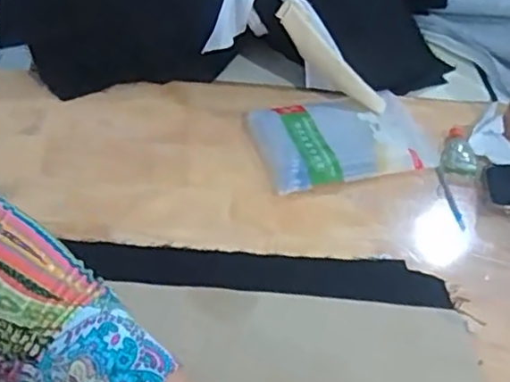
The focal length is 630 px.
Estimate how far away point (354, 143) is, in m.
0.637
